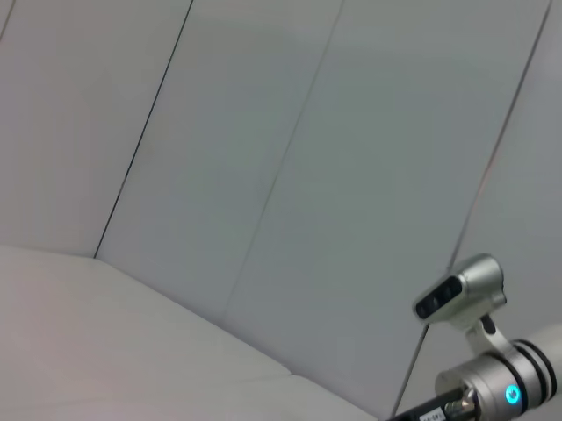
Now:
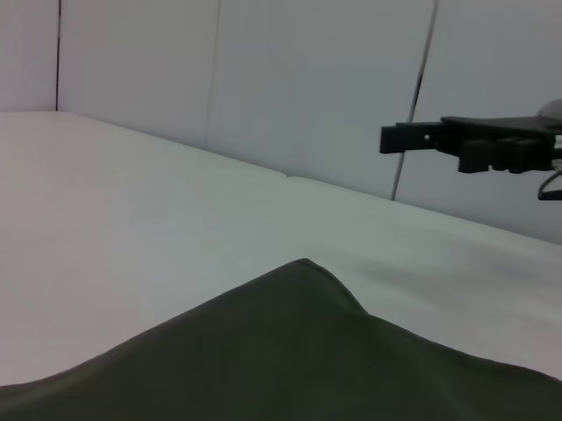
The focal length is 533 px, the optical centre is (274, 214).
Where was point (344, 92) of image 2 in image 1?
[361, 306]
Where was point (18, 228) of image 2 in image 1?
[43, 385]
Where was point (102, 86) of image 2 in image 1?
[142, 246]
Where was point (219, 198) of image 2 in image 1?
[225, 385]
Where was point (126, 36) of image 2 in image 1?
[177, 209]
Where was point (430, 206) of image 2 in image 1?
out of view
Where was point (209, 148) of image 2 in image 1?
[224, 325]
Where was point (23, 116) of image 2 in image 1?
[64, 258]
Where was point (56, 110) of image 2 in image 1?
[94, 257]
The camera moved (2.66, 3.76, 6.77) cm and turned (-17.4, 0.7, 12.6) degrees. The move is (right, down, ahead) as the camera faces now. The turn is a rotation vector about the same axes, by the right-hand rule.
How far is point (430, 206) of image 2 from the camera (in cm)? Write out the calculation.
Same point in image 1: out of view, so can't triangulate
Depth ≈ 83.4 cm
